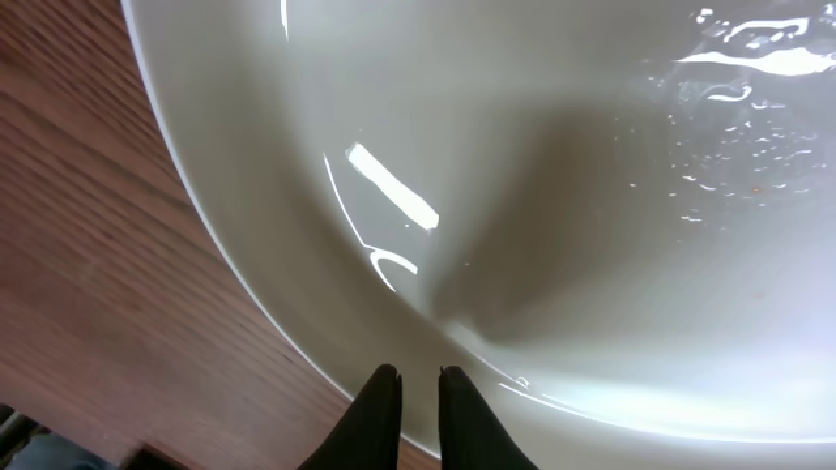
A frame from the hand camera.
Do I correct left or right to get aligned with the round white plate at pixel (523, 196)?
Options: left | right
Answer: right
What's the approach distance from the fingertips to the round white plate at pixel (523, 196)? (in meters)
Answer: 0.011 m
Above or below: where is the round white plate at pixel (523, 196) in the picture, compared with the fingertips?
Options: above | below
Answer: above
